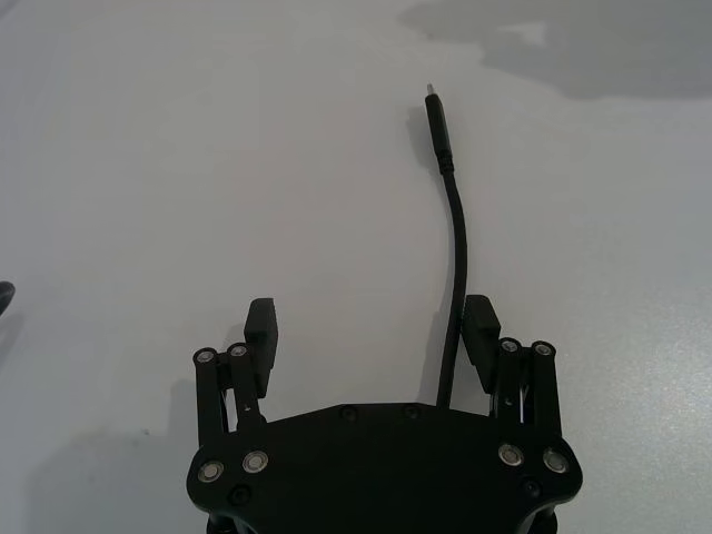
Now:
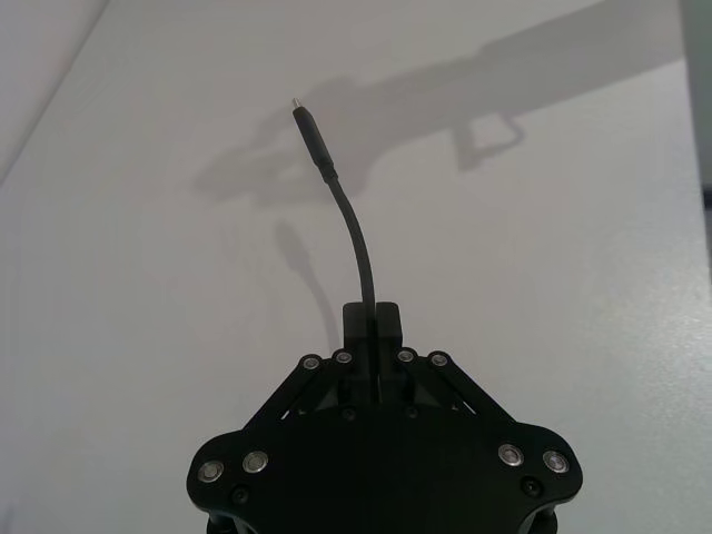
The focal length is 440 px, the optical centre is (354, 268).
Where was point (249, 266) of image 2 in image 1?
[379, 140]
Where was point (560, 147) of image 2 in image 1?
out of view
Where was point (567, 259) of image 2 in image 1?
out of view
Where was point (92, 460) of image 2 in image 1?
[153, 279]
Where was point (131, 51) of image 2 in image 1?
out of view
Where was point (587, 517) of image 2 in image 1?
out of view
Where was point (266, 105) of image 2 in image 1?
out of view
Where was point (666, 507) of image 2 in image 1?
out of view
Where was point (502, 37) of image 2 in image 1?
out of view
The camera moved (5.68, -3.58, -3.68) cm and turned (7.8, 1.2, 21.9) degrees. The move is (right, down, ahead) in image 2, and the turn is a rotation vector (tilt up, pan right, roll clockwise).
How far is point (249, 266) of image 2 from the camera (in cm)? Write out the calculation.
Same point in image 1: (379, 140)
Lens distortion: small
Without the rotation = (379, 140) rotated by (-7.8, -1.2, -21.9) degrees = (332, 203)
Parallax in x = 332 - 249 = 83 px
Pixels from centre = 332 - 354 = -22 px
Depth = (focal length × move right - pixels from centre × move ahead) / parallax = (440 × 5.68 - (-22) × (-3.68)) / 83 = (2499.2 - 80.96) / 83 = 2418.24 / 83 = 29.1 cm
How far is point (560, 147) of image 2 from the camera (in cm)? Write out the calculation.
Same point in image 1: out of view, so can't triangulate
Estimated depth ≈ 29.7 cm
